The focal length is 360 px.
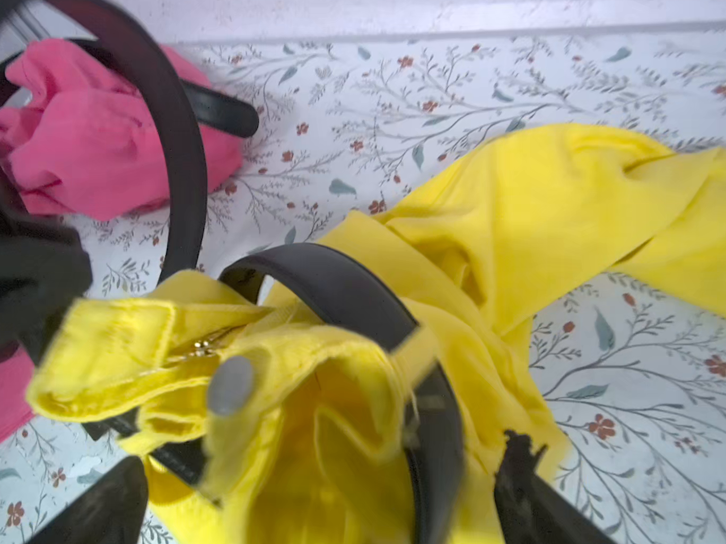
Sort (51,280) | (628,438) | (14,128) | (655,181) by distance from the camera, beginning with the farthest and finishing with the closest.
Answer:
(14,128) > (655,181) > (628,438) > (51,280)

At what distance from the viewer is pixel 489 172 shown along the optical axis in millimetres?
300

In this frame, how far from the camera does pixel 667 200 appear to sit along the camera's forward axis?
28.7cm

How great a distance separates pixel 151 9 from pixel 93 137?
11.64 inches

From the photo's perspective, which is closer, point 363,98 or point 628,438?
point 628,438

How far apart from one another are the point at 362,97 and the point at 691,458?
415 mm

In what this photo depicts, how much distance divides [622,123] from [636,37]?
113mm

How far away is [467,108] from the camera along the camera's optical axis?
403mm

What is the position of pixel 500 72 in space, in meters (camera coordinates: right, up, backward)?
(0.149, 0.206, -0.418)

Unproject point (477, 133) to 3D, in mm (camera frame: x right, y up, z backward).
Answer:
(116, 135, -389)

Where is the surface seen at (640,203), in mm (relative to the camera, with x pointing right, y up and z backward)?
(202, 47, -288)

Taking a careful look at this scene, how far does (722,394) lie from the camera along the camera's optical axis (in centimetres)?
27.4

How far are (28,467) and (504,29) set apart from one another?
66.3 centimetres

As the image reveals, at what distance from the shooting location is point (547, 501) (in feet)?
0.27

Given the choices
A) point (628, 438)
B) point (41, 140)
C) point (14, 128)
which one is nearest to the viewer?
point (628, 438)

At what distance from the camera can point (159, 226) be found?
1.286ft

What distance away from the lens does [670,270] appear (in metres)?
0.29

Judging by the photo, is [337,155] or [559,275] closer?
[559,275]

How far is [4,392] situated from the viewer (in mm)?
319

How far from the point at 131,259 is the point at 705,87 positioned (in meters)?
0.60

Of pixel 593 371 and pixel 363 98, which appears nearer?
pixel 593 371

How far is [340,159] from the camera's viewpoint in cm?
39.8

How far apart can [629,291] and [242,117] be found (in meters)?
0.38
